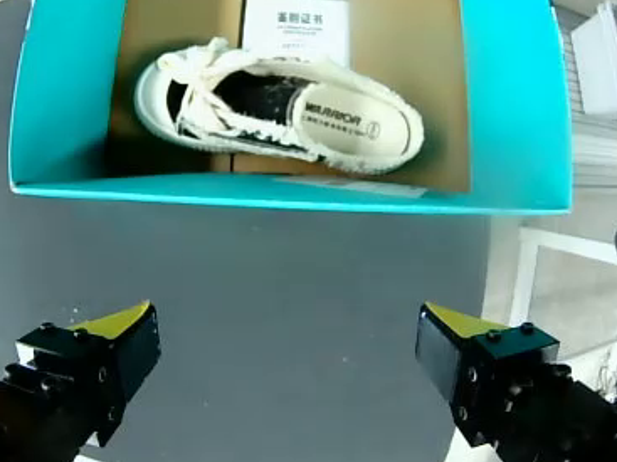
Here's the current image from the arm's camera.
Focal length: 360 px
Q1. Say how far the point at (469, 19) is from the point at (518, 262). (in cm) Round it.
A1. 105

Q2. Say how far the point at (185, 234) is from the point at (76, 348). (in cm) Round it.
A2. 29

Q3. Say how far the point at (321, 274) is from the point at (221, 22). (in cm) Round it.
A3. 28

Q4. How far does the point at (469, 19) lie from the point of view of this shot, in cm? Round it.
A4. 31

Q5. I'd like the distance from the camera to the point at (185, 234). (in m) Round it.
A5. 0.35

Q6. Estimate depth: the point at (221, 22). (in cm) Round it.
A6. 32

